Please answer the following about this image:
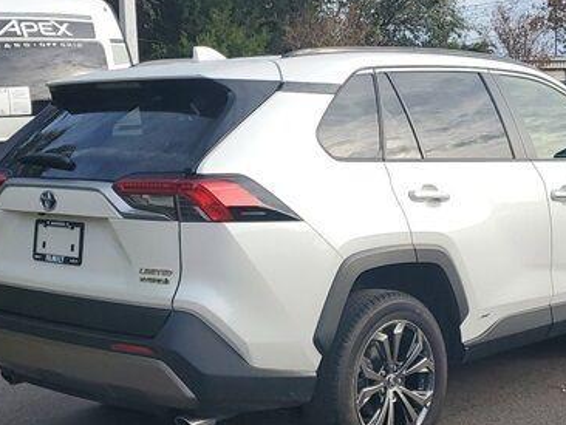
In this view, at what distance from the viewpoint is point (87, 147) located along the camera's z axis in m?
4.47

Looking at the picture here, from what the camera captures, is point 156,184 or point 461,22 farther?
point 461,22

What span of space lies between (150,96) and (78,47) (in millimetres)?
8191

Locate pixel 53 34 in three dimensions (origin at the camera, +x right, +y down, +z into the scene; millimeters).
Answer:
(-2580, -1997, 12142)

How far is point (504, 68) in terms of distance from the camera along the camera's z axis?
5.44m

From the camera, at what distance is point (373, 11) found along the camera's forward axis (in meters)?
31.2

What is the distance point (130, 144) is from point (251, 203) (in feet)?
2.12

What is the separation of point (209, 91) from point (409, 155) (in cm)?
98

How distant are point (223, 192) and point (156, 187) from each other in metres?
0.25

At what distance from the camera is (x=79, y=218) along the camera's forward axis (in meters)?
4.27

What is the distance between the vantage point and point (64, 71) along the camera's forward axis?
12.1 metres

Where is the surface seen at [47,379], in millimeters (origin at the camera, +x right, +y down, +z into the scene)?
(-980, 695, 4427)

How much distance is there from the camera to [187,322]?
12.9ft

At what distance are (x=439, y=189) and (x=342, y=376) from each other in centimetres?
100

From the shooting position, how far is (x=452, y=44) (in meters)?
32.9

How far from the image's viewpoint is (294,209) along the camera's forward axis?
13.5 ft

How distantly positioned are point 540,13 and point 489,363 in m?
49.4

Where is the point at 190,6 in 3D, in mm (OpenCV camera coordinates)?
(-2420, -5420, 28367)

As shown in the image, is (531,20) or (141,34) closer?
(141,34)

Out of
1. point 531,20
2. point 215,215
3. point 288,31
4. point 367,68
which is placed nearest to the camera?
point 215,215

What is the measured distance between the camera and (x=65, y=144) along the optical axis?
4579 millimetres

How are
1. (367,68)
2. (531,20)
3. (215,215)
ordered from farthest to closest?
1. (531,20)
2. (367,68)
3. (215,215)

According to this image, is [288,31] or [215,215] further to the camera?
[288,31]
